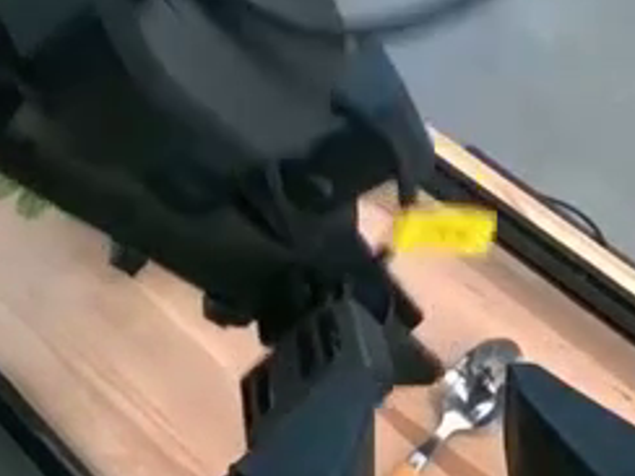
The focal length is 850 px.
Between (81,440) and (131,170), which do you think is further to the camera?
(81,440)

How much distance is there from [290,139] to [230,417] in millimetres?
331

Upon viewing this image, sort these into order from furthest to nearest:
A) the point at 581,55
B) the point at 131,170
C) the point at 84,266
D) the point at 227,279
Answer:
the point at 581,55 > the point at 84,266 > the point at 227,279 > the point at 131,170

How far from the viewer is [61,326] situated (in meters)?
0.574

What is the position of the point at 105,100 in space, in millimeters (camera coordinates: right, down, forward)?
(-56, -36, 228)

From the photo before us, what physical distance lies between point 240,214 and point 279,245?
0.019 meters

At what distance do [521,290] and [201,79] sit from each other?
0.380 meters

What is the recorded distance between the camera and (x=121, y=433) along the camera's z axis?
532 mm

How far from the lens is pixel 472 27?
69.81 inches

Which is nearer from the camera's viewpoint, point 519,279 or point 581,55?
point 519,279

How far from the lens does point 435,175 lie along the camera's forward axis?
1.937ft

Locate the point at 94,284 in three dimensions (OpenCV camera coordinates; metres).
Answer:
(-0.150, 0.032, 0.586)

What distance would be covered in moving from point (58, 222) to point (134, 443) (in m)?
0.177

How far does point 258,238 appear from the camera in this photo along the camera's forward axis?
0.295 m

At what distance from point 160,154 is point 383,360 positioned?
0.317ft

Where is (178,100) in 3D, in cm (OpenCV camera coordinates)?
(-3.4, -3.4, 21.3)

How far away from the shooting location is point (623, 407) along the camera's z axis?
504mm

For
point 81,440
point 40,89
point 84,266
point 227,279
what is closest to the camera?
point 40,89

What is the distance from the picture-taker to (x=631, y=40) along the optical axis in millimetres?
1712

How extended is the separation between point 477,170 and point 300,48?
14.67 inches

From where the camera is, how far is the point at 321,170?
0.292 m

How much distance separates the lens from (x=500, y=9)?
5.868 ft

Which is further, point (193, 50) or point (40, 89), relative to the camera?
point (40, 89)
